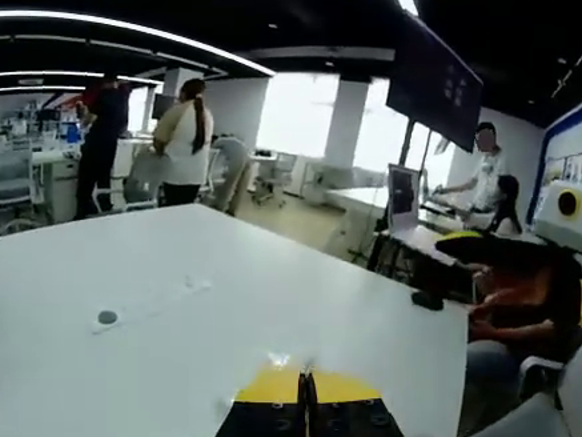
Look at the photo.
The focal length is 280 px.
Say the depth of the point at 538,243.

19.2 cm.

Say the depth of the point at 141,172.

197.5 cm.

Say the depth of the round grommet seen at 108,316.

42.5 cm.

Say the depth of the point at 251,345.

45.2 cm.

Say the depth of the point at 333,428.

5.8 cm.

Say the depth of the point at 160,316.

47.0 cm.

